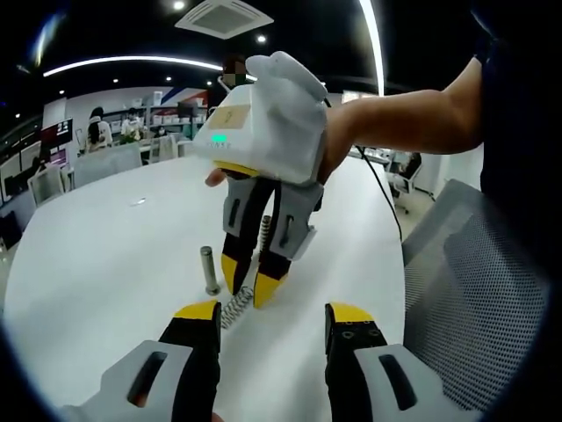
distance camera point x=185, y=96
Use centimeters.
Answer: 366.6 cm
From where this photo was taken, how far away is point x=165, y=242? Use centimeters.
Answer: 25.7 cm
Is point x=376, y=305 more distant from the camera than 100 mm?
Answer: yes
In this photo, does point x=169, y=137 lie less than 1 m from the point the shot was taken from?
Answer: no
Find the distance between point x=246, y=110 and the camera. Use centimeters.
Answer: 8.3 cm
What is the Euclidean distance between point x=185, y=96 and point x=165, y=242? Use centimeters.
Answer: 518.9 cm
